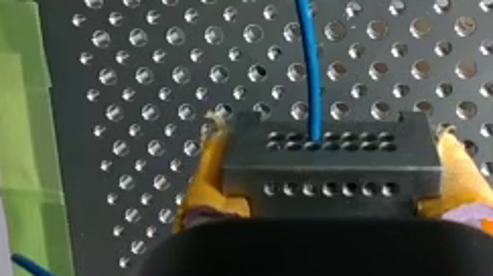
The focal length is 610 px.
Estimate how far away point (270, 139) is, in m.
0.123
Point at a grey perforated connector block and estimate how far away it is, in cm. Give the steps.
Position in the image: (362, 173)
Edges: (223, 167), (438, 164)
Apparent span = sqrt((438 - 223)**2 + (167 - 164)**2) = 215 px
Real span ~ 4.0 cm
Depth = focal length * real span / apparent span = 610 * 4.0 / 215 = 11.3 cm
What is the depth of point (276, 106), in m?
0.304
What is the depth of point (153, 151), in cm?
32.5
